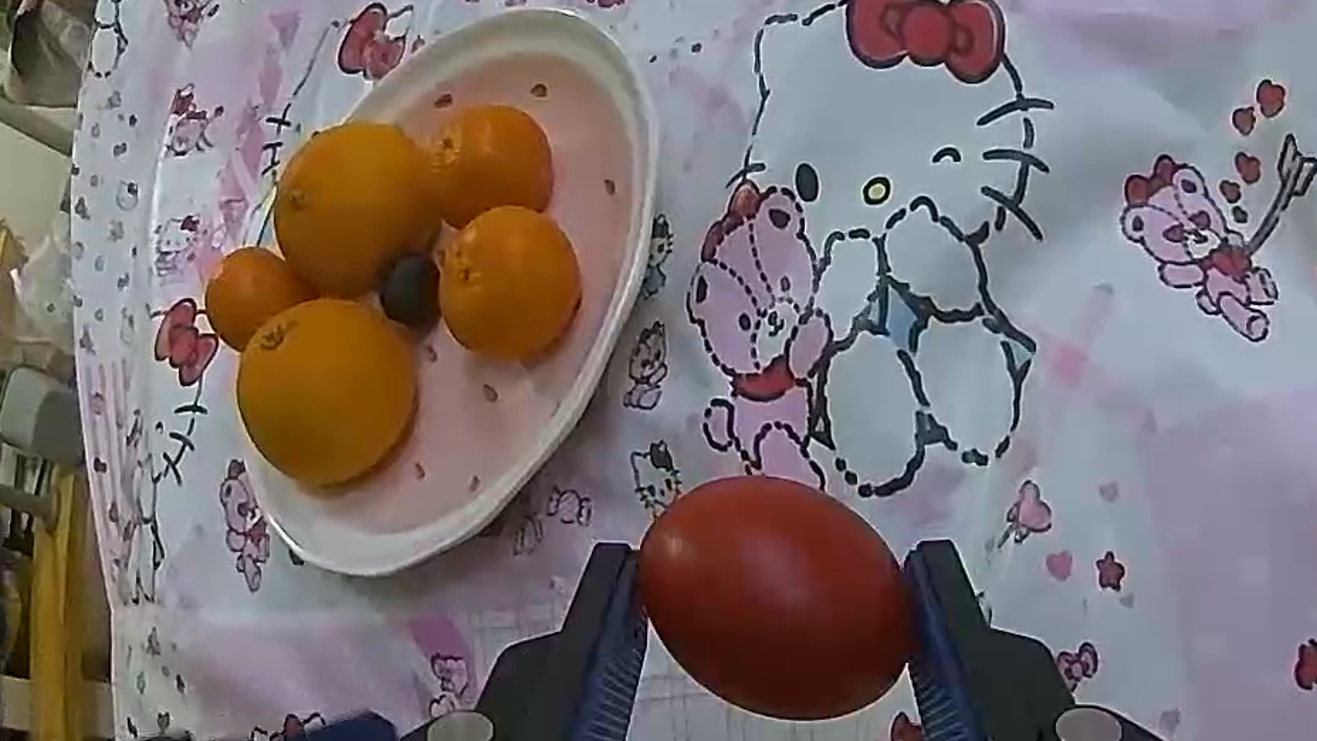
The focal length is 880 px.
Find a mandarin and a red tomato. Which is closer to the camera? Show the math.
Mandarin: pixel (505, 270), depth ≈ 23.5 cm
Red tomato: pixel (765, 584), depth ≈ 10.6 cm
Comparison: 10.6 < 23.5
Answer: red tomato
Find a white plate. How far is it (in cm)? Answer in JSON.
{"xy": [490, 423], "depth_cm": 25.8}
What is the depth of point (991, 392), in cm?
18.4
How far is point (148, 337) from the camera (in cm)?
32.0
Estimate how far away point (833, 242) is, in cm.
21.0
